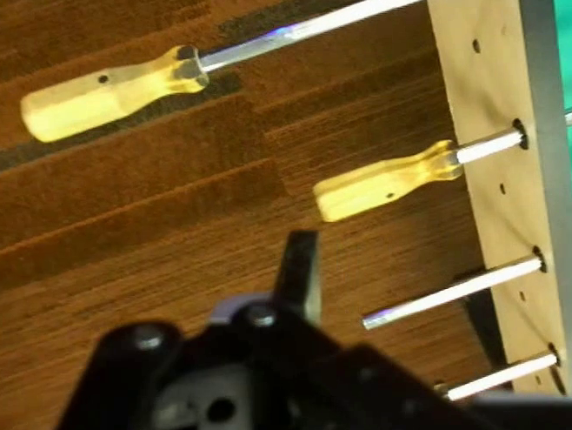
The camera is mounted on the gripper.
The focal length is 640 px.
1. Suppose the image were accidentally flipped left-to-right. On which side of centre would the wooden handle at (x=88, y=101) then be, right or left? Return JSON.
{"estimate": "right"}
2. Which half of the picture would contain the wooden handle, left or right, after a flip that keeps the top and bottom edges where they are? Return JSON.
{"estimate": "right"}
